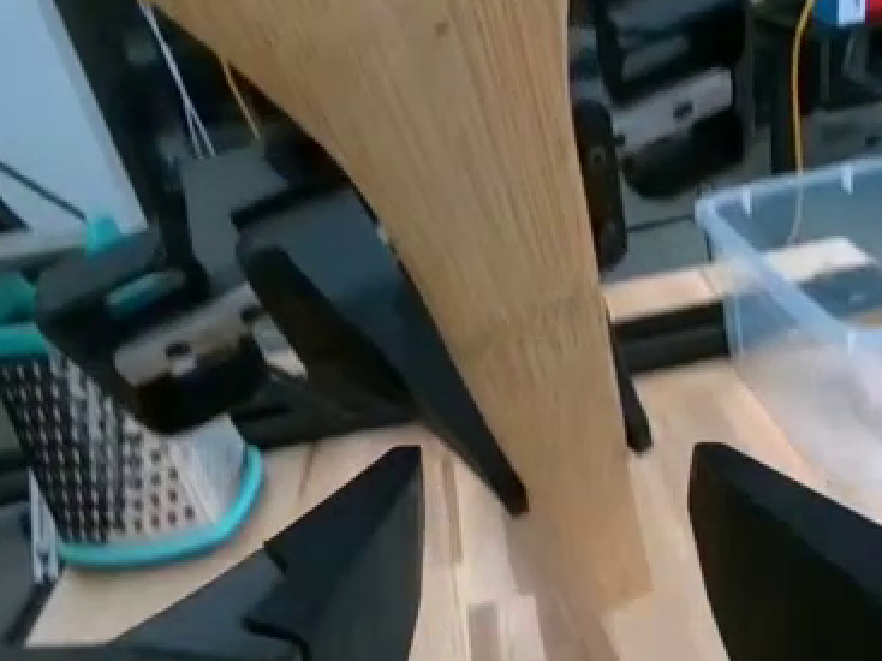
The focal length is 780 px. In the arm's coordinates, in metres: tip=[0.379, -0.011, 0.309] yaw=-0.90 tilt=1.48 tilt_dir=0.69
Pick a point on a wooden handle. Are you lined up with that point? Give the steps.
Wooden handle: pixel (380, 10)
Going straight down, the gripper lands at: (571, 474)
Offset right in the picture ~ -0.009 m
Offset up in the picture ~ -0.008 m (as if seen from straight overhead; perspective puts the point's pixel above the landing spot)
Picture right, in the arm's axes = (cos(yaw), sin(yaw)) = (cos(-0.90), sin(-0.90)) = (0.622, -0.783)
Picture up, in the arm's axes = (-sin(yaw), cos(yaw)) = (0.783, 0.622)
Move = offset right * picture right + offset up * picture up = -0.009 * (0.622, -0.783) + (-0.008) * (0.783, 0.622) = (-0.012, 0.002) m
Target = tip + move = (0.379, -0.011) + (-0.012, 0.002) = (0.367, -0.009) m
Distance to move = sqrt((-0.012)**2 + 0.002**2) = 0.012 m
Lined up (within 0.02 m)? 0.012 < 0.02, so yes
